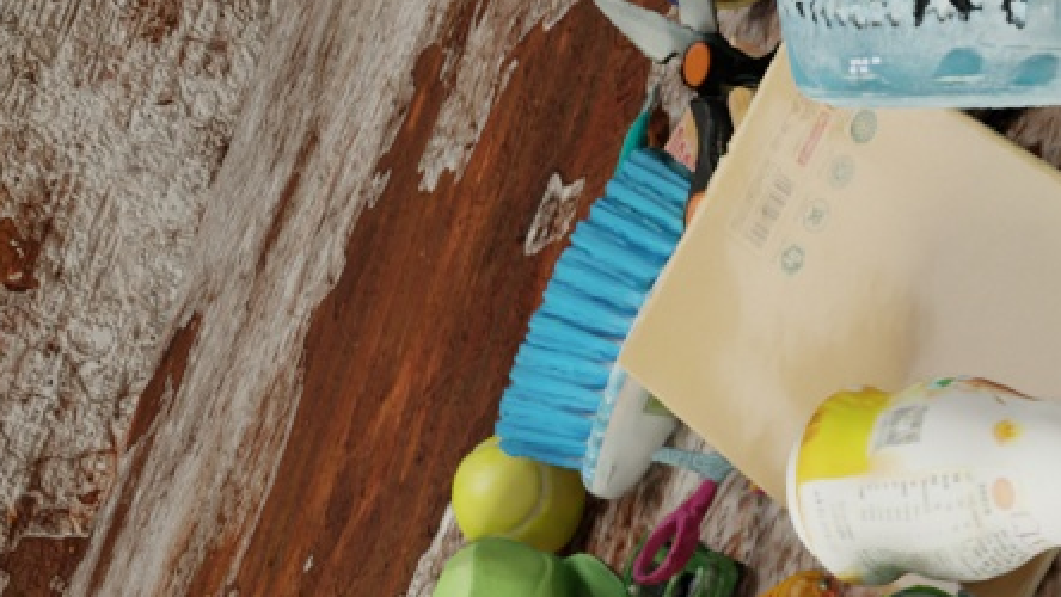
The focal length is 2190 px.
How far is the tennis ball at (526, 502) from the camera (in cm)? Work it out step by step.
Edge pixels: (449, 495), (586, 495)
Real span across the view ≈ 6.8 cm
Span in pixels = 586 - 449 = 137 px
Depth = focal length * real span / span in pixels = 2190 * 6.8 / 137 = 108.7 cm
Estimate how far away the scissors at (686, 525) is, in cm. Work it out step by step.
Edge pixels: (696, 450), (662, 585)
Real span across the view ≈ 5.6 cm
Span in pixels = sqrt((696 - 662)^2 + (585 - 450)^2) = 139 px
Depth = focal length * real span / span in pixels = 2190 * 5.6 / 139 = 88.2 cm
